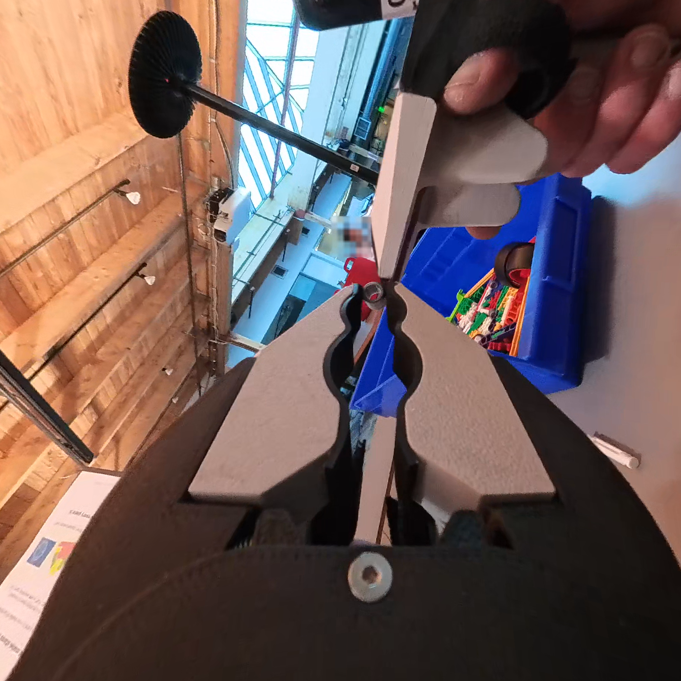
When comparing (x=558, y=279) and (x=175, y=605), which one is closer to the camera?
(x=175, y=605)

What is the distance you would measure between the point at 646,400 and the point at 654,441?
0.022 meters

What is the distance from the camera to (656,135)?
0.128m

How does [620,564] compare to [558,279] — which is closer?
[620,564]

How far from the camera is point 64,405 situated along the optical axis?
4.349 m

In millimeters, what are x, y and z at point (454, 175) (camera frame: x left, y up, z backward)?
(-44, 62, -129)

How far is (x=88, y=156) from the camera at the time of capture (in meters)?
2.990

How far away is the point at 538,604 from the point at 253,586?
3.7 centimetres

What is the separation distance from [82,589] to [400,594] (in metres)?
0.045

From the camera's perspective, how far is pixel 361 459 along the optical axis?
1.611 metres

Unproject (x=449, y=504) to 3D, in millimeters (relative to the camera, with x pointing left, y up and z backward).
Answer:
(-21, -30, -66)

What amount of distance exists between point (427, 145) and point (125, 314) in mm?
5563

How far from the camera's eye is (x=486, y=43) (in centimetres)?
11.2

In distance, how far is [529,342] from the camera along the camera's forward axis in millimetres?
213

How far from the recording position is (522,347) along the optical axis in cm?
22.0

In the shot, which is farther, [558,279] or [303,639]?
[558,279]

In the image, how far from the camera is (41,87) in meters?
2.645

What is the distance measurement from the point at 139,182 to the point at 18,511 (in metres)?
4.006

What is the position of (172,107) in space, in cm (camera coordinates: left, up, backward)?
(61.2, 88.1, -139.7)

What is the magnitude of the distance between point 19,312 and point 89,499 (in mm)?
3787

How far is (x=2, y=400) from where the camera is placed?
11.914 ft
